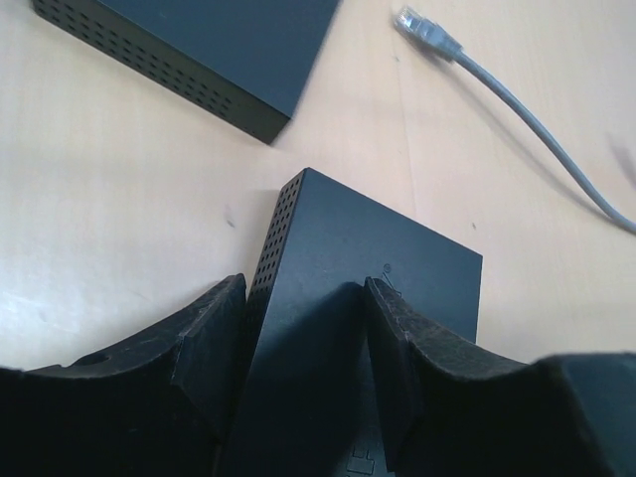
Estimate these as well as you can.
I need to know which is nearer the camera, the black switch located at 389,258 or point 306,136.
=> The black switch located at 389,258
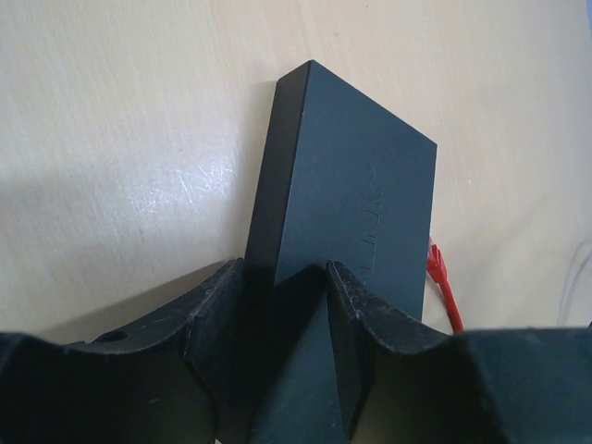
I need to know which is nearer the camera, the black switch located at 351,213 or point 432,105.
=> The black switch located at 351,213
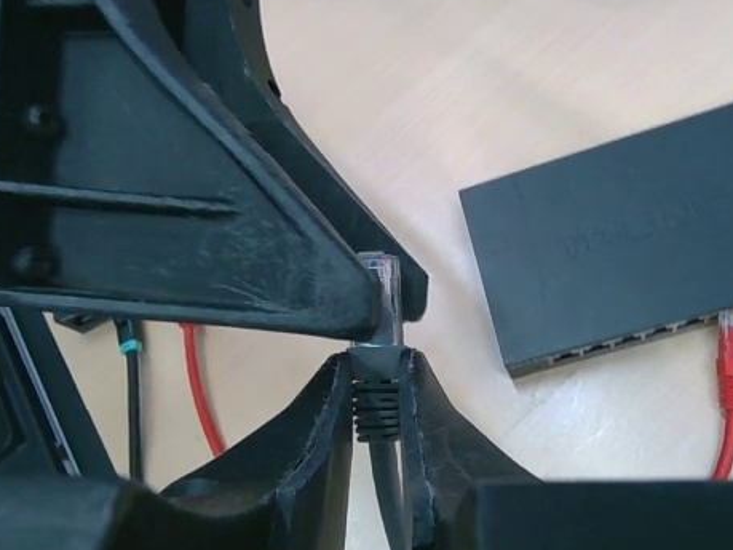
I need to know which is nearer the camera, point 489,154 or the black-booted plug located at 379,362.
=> The black-booted plug located at 379,362
